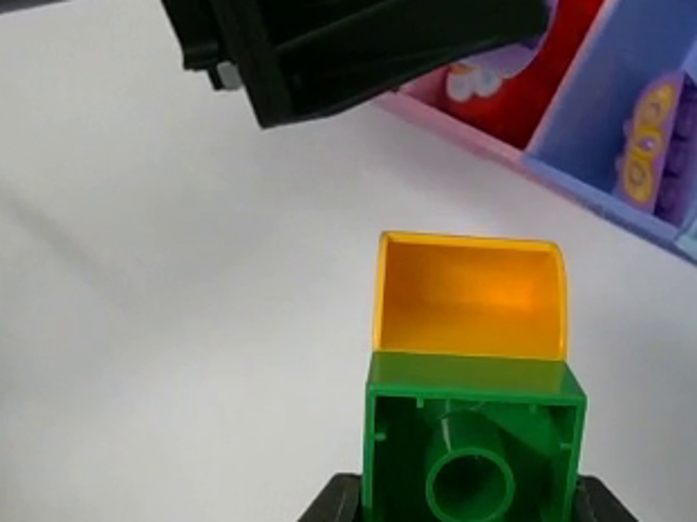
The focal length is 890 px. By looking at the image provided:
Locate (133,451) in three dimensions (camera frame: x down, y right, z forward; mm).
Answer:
(119, -133, 564)

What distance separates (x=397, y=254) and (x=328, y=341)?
33.7cm

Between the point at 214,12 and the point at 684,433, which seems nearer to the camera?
the point at 214,12

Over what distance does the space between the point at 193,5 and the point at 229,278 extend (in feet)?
1.034

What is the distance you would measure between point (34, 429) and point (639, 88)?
0.468 m

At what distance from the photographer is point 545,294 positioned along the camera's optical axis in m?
0.146

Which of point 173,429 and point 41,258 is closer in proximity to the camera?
point 173,429

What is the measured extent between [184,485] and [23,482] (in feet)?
0.530

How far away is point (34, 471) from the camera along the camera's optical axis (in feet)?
2.046

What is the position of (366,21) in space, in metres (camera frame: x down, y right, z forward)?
(-0.063, 0.006, 0.244)

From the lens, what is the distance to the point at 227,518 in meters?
0.500

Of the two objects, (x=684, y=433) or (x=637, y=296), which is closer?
(x=684, y=433)

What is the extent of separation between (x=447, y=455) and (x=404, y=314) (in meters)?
0.035

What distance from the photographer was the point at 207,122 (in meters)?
0.592

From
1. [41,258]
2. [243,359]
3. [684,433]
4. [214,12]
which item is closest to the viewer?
[214,12]

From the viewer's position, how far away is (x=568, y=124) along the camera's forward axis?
0.352m

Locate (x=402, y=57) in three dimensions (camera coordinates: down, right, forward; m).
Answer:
(-0.056, 0.016, 0.254)

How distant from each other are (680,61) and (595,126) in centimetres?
5.8

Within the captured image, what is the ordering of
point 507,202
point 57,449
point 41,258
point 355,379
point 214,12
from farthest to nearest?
1. point 41,258
2. point 57,449
3. point 355,379
4. point 507,202
5. point 214,12

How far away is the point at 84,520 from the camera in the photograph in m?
0.579

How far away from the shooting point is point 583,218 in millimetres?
404

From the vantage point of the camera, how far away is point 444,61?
25.5 centimetres

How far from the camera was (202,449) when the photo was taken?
0.525 m
